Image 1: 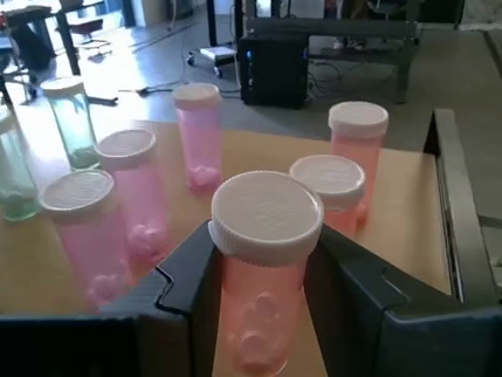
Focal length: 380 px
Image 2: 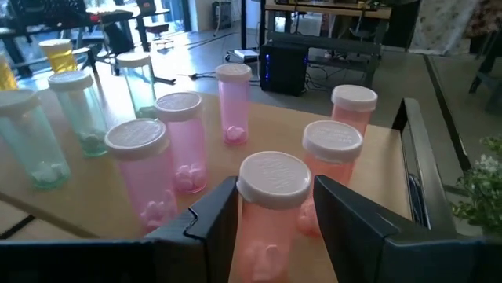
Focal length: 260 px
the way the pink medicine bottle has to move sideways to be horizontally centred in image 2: right.
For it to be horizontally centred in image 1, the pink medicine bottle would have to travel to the right.
